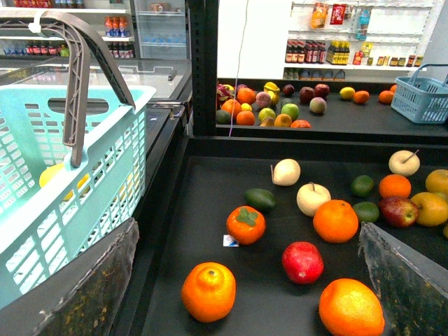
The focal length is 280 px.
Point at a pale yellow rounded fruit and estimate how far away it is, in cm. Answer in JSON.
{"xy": [432, 206], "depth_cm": 68.5}
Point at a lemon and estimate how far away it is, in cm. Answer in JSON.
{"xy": [347, 92], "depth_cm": 158.1}
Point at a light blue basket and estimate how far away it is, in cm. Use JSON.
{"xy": [47, 229], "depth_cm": 23.4}
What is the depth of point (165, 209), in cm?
64.1
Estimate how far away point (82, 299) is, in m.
0.068
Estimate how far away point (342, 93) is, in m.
1.596
